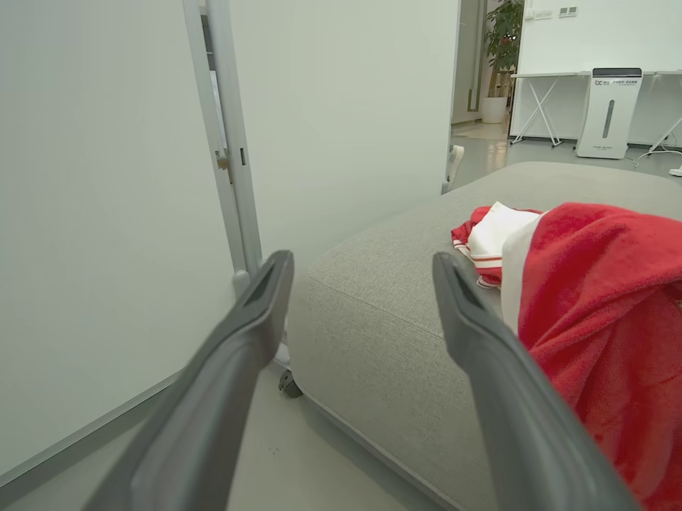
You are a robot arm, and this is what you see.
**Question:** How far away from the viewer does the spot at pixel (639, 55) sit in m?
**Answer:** Approx. 2.542 m.

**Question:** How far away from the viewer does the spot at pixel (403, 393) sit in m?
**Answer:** Approx. 0.433 m.

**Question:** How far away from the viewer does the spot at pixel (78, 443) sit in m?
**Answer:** Approx. 0.674 m.

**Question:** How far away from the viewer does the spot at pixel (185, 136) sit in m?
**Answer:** Approx. 0.627 m.

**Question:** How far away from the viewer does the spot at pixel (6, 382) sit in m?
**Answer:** Approx. 0.520 m.

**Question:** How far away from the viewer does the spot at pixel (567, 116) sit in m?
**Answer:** Approx. 3.116 m.

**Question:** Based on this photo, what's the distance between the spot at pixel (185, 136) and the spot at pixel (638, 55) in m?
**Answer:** Approx. 3.548 m.

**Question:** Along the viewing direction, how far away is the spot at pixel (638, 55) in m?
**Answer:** Approx. 2.547 m.

